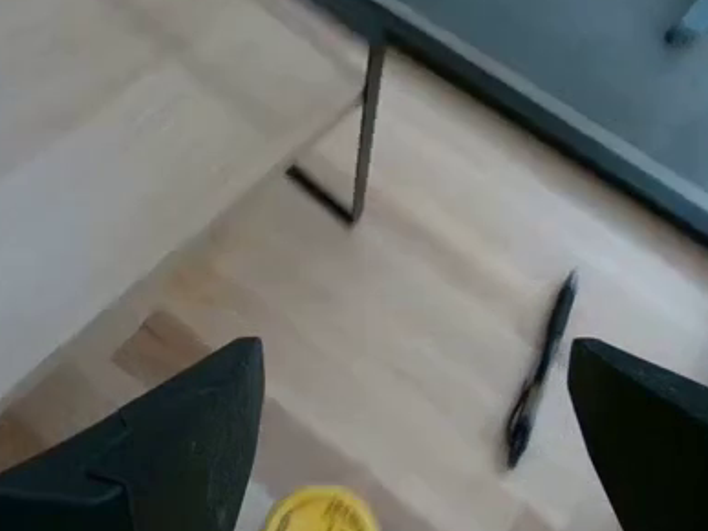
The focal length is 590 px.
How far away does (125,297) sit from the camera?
0.776 ft

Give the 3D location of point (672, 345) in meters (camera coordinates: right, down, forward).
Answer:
(0.216, 0.054, 0.397)

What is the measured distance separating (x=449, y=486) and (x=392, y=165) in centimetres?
22.4

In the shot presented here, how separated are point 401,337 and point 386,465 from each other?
80 millimetres

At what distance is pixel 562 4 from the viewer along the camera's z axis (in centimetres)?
159.9

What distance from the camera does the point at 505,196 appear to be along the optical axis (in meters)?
0.434

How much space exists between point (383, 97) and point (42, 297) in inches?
12.09

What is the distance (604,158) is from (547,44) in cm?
124.8

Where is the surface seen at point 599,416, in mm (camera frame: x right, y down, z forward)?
(39, 24, 94)

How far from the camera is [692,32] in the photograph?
1.514 meters

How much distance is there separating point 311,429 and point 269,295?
9.1cm

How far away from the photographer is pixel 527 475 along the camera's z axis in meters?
0.358

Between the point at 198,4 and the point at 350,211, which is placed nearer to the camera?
the point at 198,4

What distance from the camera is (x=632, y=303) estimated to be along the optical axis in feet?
1.337

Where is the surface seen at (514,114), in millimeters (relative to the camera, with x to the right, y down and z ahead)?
(125, -117, 454)

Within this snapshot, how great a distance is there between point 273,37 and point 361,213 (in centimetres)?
15.6

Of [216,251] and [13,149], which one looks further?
[216,251]

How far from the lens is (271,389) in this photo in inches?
14.50

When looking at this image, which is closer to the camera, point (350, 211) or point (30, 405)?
point (30, 405)

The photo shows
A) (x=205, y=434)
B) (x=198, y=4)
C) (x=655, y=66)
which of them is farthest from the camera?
(x=655, y=66)

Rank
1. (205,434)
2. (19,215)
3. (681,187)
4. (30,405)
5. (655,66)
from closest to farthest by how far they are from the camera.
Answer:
1. (205,434)
2. (19,215)
3. (30,405)
4. (681,187)
5. (655,66)

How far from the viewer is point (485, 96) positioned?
0.459m

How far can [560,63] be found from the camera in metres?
1.515
